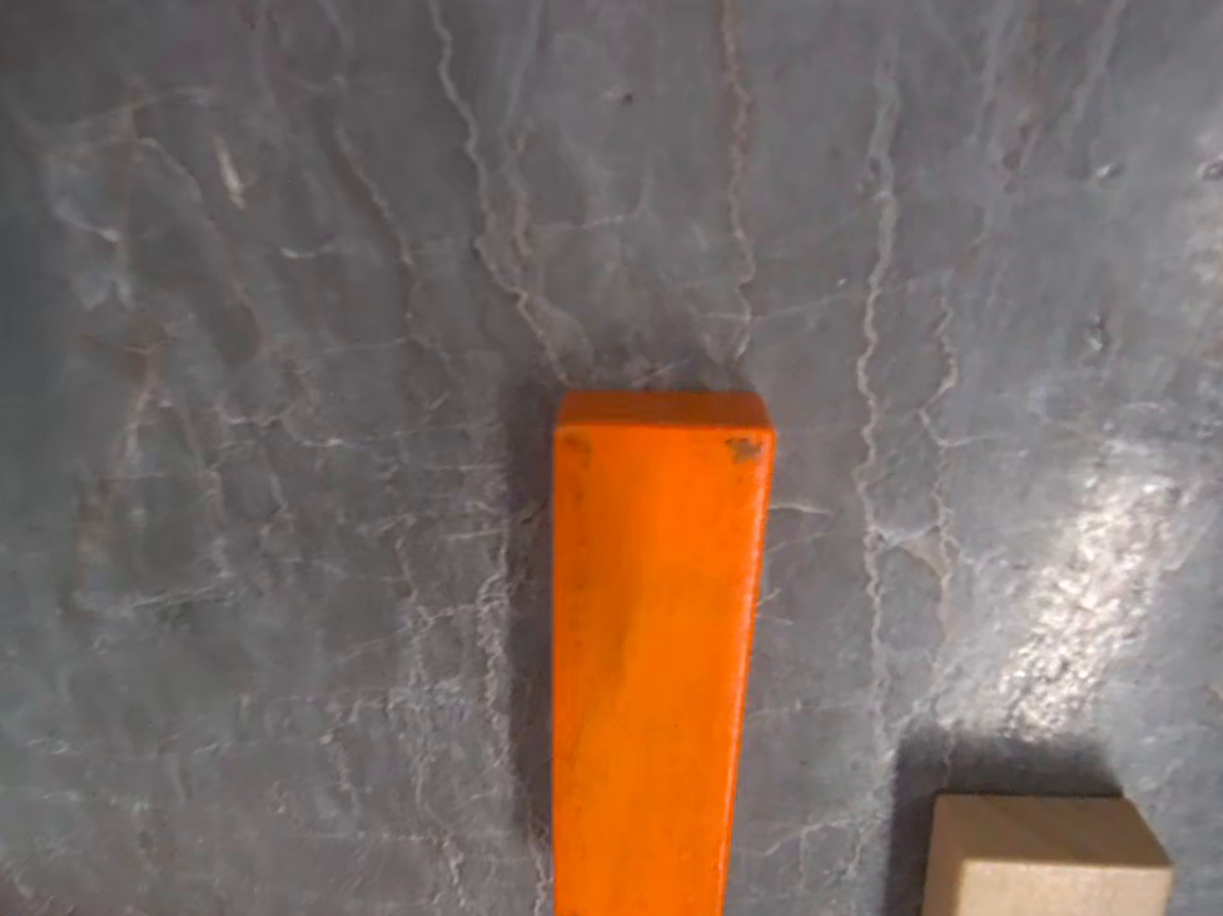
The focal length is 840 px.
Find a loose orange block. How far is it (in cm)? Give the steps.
Location: (654, 660)
Endpoints: (553, 665), (749, 671)
Apparent size = √((749 - 553)² + (671 - 665)²) = 196 px
Real size ≈ 2.9 cm
Distance from the camera = focal length · real size / apparent size = 840 · 2.9 / 196 = 12.4 cm
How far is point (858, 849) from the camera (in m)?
0.152
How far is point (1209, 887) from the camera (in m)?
0.143
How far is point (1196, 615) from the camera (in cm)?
12.4
